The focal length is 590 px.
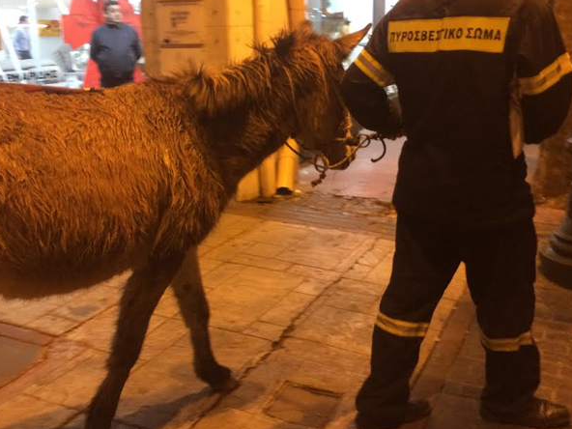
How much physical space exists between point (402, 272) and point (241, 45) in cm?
419

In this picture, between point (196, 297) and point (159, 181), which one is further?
point (196, 297)

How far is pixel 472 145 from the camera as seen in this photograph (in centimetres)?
246

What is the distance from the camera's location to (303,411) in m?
3.15

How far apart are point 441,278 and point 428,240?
198 mm

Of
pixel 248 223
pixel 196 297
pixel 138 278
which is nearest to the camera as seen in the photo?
pixel 138 278

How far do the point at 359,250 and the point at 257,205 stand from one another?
1.67m

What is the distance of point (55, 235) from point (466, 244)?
1.74m

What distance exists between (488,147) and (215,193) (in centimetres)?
119

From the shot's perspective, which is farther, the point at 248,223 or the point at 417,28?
the point at 248,223

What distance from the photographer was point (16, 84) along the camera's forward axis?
247 centimetres

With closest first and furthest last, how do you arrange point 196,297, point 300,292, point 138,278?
1. point 138,278
2. point 196,297
3. point 300,292

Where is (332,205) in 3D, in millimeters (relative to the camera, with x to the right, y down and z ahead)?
(535, -106, 6747)

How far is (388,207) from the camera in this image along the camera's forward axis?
6647mm

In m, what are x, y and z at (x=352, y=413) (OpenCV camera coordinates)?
(0.35, 1.04, 3.13)

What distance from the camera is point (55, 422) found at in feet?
9.97

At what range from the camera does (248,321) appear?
4107 millimetres

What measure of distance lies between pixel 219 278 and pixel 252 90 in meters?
2.39

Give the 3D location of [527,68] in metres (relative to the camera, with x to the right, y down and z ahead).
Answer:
(0.95, -0.58, 2.32)

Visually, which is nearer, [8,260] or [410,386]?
[8,260]

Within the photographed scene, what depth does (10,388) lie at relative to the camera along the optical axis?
10.9 ft

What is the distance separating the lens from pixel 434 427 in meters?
3.00

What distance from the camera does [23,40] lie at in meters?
11.3
